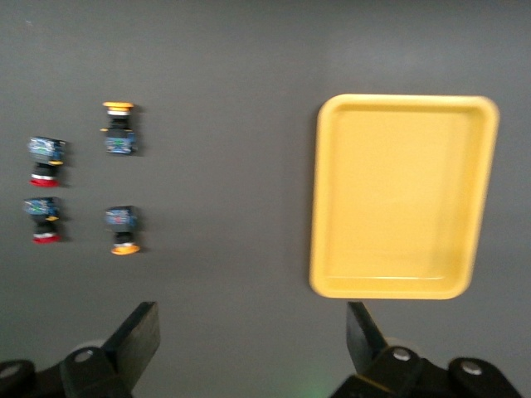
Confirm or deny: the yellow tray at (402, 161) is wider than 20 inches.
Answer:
no
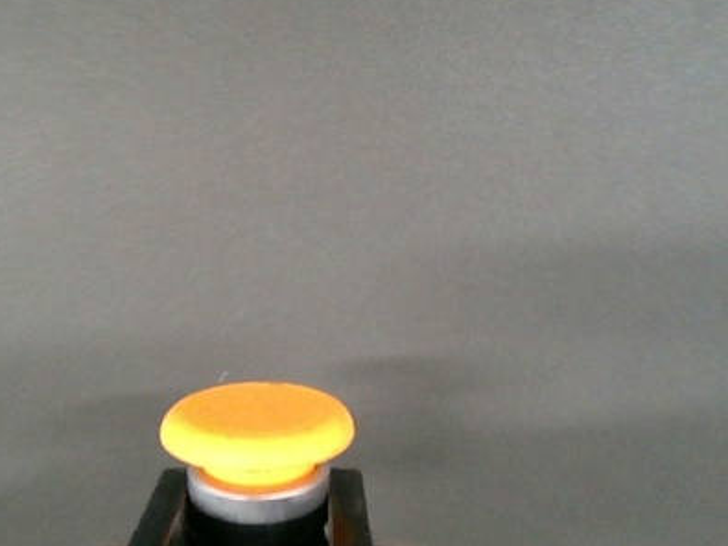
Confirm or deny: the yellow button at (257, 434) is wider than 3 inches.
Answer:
no
